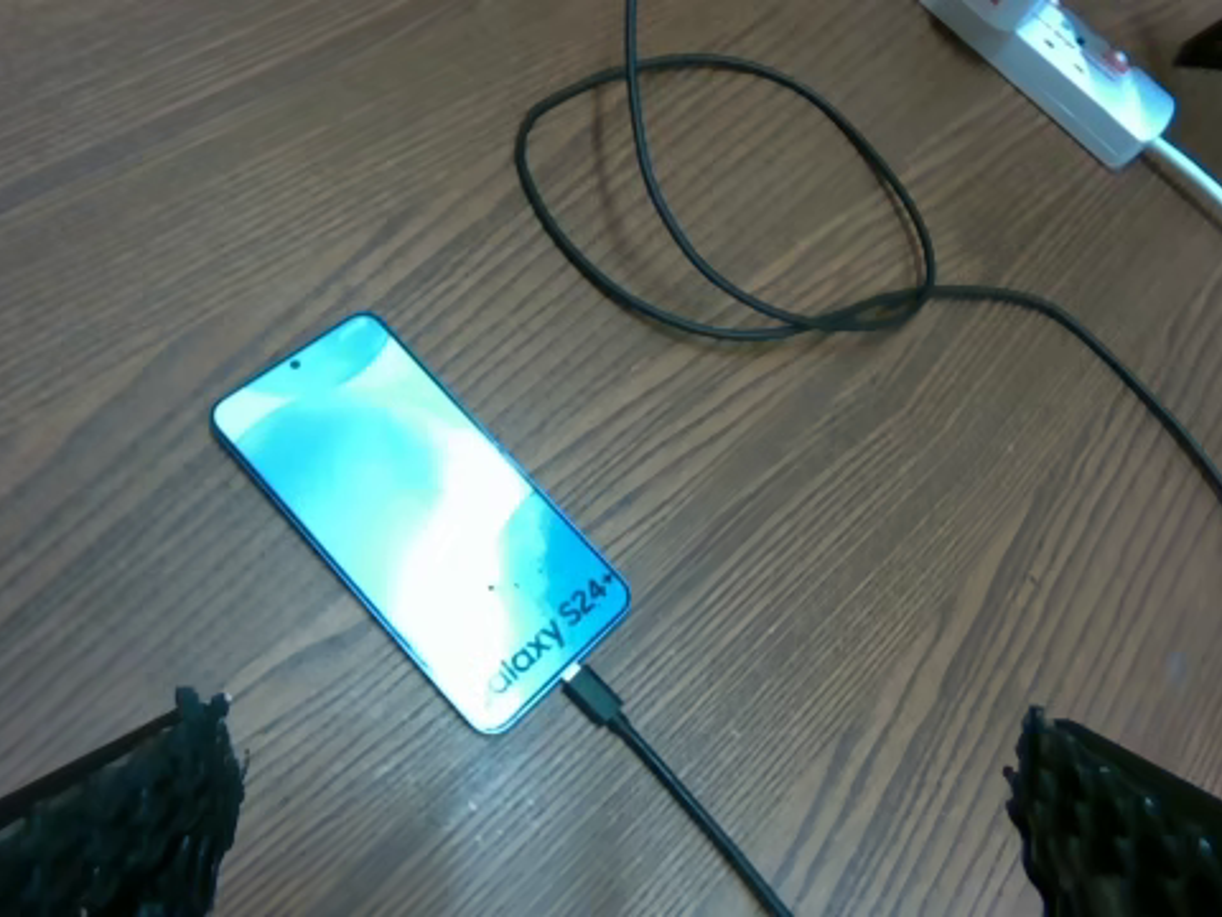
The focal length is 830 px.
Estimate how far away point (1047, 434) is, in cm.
40.1
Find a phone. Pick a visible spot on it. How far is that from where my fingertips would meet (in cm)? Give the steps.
Where the fingertips would meet: pixel (625, 753), depth ≈ 9.5 cm
Phone: pixel (474, 571), depth ≈ 30.0 cm
Forward = object depth − fingertip depth = 30.0 − 9.5 = 20.5 cm
Right of the fingertips ≈ -5.7 cm
Down from the fingertips ≈ 0.7 cm
Distance = √(forward² + right² + down²) = √(20.5² + (-5.7)² + 0.7²) = 21.3 cm
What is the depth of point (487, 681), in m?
0.287
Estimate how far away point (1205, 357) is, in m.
0.450
